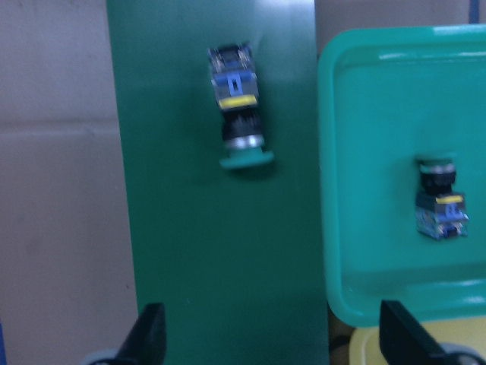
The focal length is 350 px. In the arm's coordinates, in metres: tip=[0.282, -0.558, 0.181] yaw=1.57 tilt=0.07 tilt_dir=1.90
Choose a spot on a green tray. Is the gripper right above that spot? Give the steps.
Green tray: pixel (402, 91)
Spot straight below the gripper: (251, 248)
Error right in the image ~ 0.151 m
Error up in the image ~ 0.130 m
Image right, in the arm's axes = (cos(yaw), sin(yaw)) = (cos(1.57), sin(1.57)) = (0.001, 1.000)
Image up, in the arm's axes = (-sin(yaw), cos(yaw)) = (-1.000, 0.001)
Move = error right * image right + error up * image up = 0.151 * (0.001, 1.000) + 0.130 * (-1.000, 0.001) = (-0.130, 0.151) m
Target = tip + move = (0.282, -0.558) + (-0.130, 0.151) = (0.152, -0.407) m
Length of the move = sqrt((-0.130)**2 + 0.151**2) = 0.199 m
Lined up (within 0.02 m)? 0.199 >= 0.02, so no
